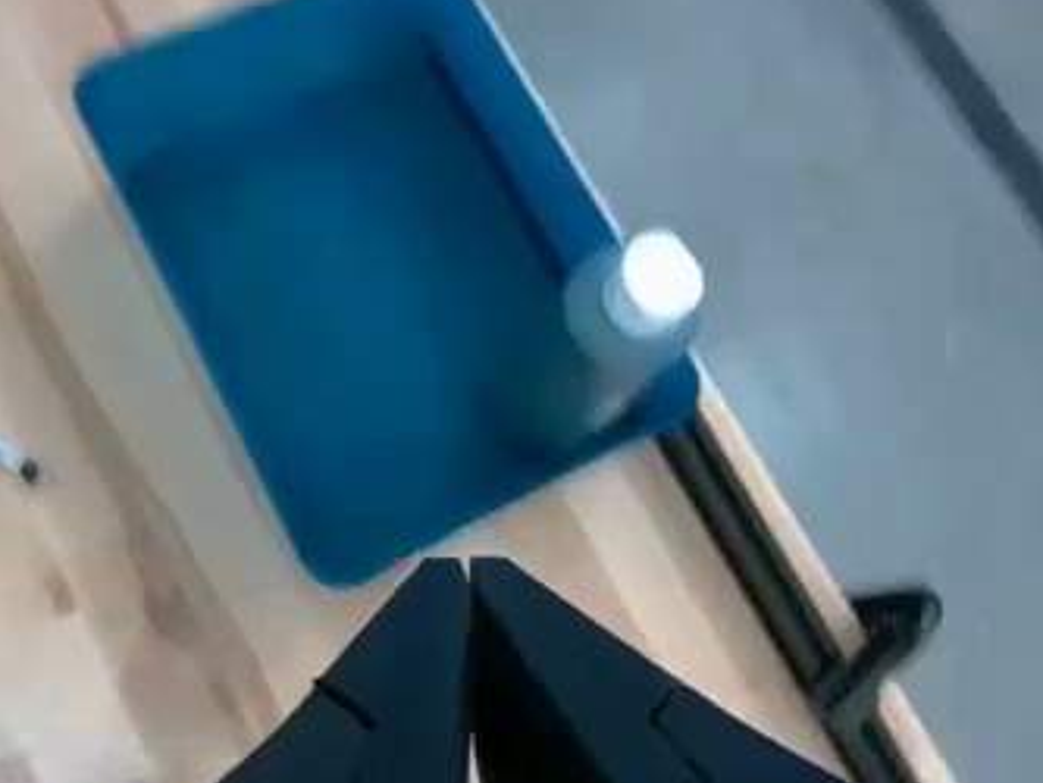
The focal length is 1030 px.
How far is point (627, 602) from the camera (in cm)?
47.2
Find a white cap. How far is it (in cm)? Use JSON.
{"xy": [656, 286], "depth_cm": 33.0}
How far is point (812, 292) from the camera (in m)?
1.477
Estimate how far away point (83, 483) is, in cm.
46.0
